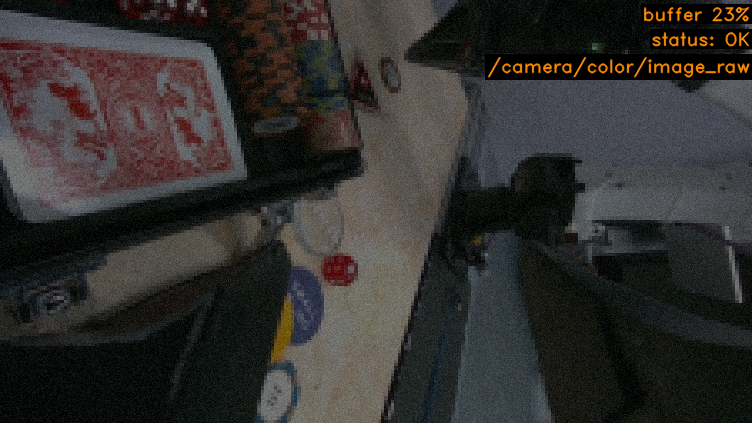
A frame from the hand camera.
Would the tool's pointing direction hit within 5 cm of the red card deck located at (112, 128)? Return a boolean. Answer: False
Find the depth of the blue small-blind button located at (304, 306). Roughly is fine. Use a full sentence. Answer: The range from the camera to the blue small-blind button located at (304, 306) is 26 cm.
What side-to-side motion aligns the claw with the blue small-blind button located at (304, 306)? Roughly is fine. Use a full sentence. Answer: Centering the tool tip on the blue small-blind button located at (304, 306) calls for a sideways translation of 6 cm to the left.
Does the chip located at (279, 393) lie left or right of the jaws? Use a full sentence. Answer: Compared with the jaws, the chip located at (279, 393) is off to the left.
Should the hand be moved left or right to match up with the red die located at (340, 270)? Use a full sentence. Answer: From the hand's current position, the red die located at (340, 270) is to the left.
